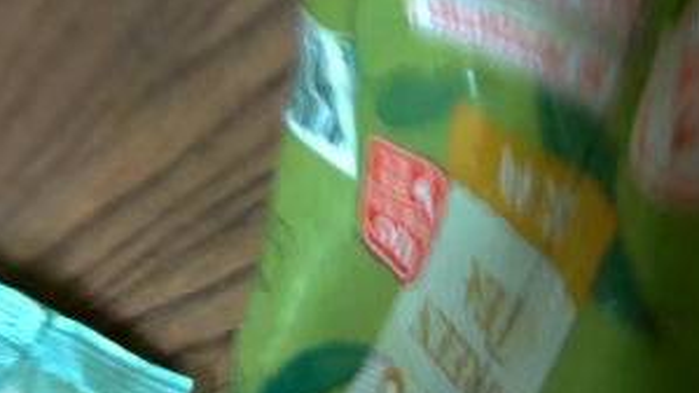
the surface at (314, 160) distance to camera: 89 mm
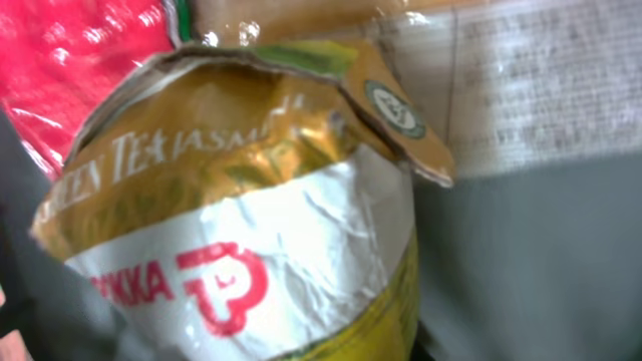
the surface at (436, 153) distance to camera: 74 mm
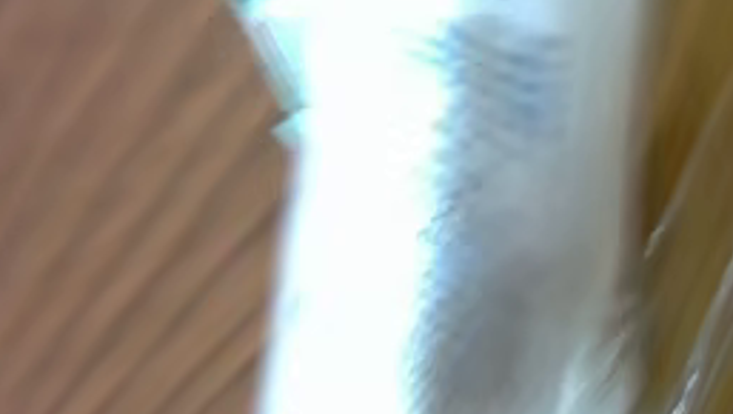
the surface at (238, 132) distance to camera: 190 mm
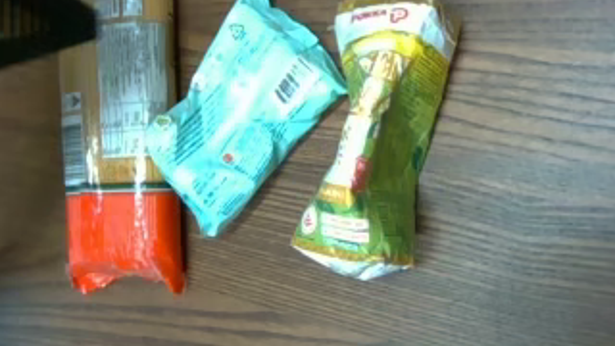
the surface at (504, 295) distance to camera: 311 mm
